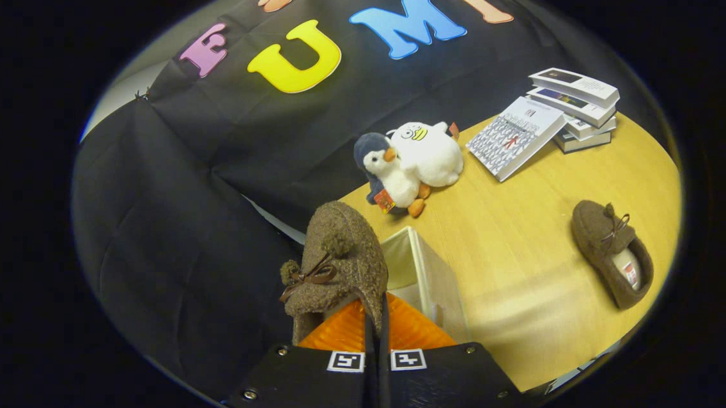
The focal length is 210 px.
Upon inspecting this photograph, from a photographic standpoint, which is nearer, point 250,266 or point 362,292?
point 362,292

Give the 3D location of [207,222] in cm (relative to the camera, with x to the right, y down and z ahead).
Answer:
(-60.8, 7.2, 64.9)

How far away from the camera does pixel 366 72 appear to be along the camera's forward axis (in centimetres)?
57.6

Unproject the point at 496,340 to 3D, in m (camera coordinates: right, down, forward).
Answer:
(0.209, 0.249, 0.211)

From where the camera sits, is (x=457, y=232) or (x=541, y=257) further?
(x=457, y=232)

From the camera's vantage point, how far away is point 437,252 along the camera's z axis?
396mm

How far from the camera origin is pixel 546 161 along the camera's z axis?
1.080ft

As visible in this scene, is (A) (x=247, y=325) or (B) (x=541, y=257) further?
(A) (x=247, y=325)

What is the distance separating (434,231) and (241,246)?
2.372 ft

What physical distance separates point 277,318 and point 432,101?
1136 millimetres

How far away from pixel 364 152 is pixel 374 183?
0.090 meters

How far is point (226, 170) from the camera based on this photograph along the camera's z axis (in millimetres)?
773

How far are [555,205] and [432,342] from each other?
39.3 cm

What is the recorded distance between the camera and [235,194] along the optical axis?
80.3 centimetres

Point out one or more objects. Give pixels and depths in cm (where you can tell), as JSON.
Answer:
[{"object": "book", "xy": [515, 136], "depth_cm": 35.9}, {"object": "open storage box", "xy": [431, 276], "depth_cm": 20.6}, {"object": "worktop", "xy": [524, 231], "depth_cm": 29.8}, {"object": "brown shoe", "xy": [339, 263]}]

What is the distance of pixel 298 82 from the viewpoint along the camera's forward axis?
1.928 ft

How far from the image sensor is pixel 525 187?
1.124ft

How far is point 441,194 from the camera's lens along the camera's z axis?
1.601 ft
